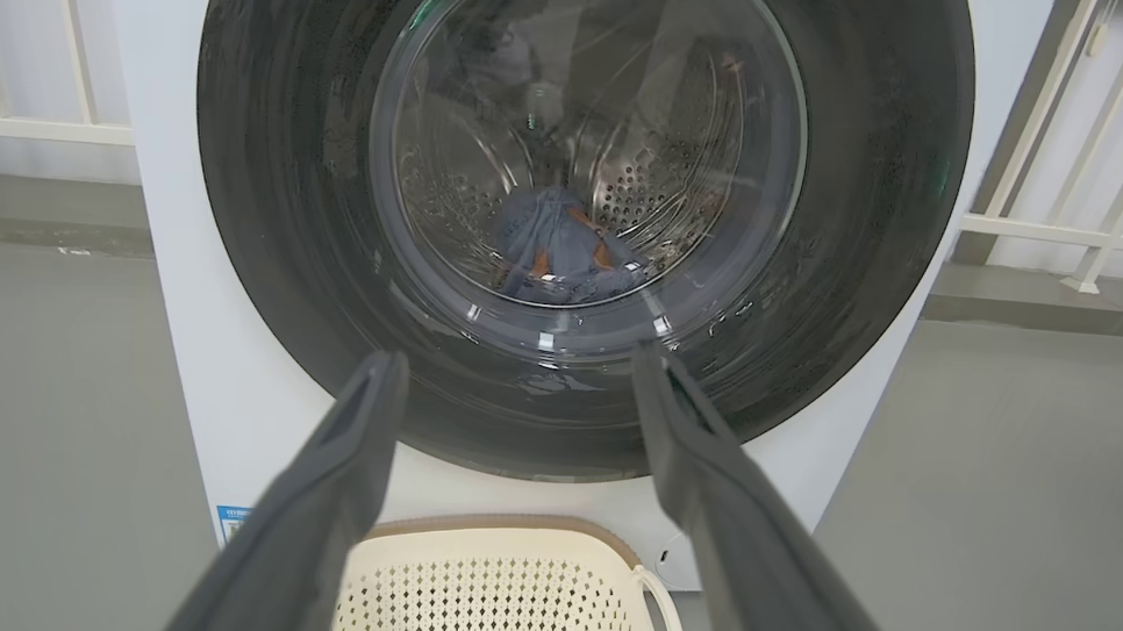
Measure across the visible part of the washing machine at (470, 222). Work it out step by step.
True span ≈ 52.0 cm
Edges: (150, 222), (953, 222)
Span in the image = 953 - 150 = 803 px
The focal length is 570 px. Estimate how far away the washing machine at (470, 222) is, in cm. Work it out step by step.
Distance from the camera = focal length * true span / span in the image = 570 * 52.0 / 803 = 36.9 cm
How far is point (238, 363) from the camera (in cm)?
42.0
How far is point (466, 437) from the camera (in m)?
0.416
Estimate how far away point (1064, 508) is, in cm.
75.8
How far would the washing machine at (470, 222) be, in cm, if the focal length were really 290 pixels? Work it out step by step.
Distance from the camera = focal length * true span / span in the image = 290 * 52.0 / 803 = 18.8 cm
